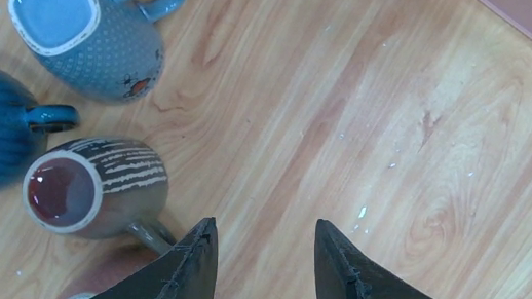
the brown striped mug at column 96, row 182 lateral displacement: 8.5 centimetres to the left
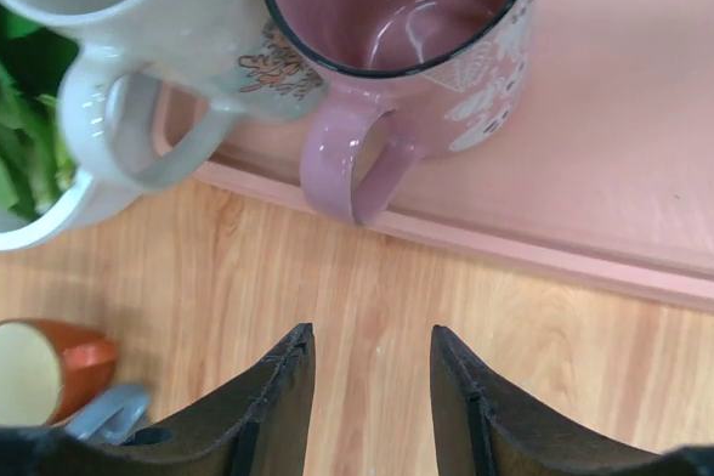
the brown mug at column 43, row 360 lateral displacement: 17.9 centimetres to the left
